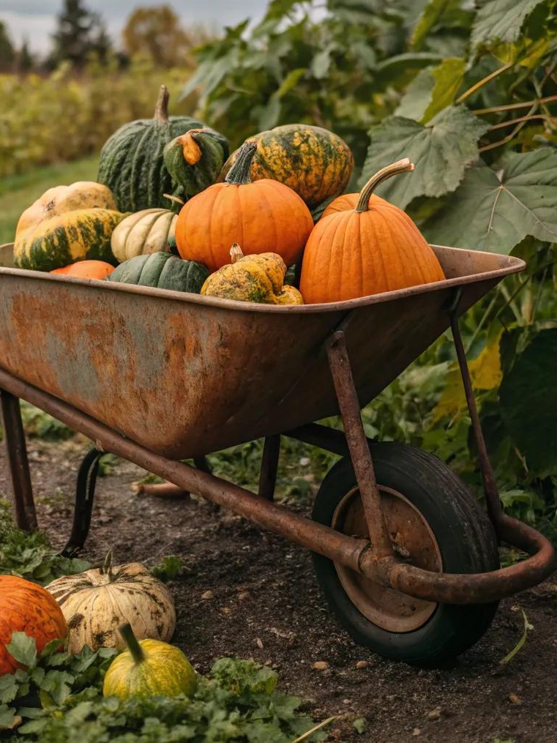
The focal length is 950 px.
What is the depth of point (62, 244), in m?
2.54
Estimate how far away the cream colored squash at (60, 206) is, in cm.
270.9
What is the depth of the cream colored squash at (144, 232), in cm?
244.7
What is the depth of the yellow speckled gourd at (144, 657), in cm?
186.7
